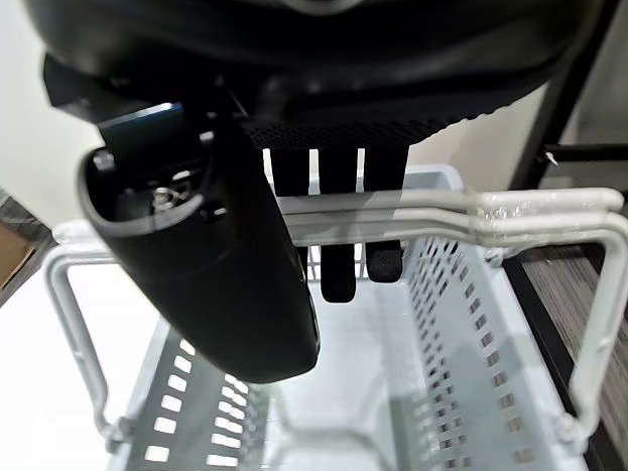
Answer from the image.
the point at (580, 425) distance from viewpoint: 146 mm
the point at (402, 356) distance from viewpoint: 418 mm
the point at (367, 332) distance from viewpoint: 449 mm
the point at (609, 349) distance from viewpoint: 125 mm
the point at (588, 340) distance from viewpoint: 129 mm
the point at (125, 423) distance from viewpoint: 176 mm
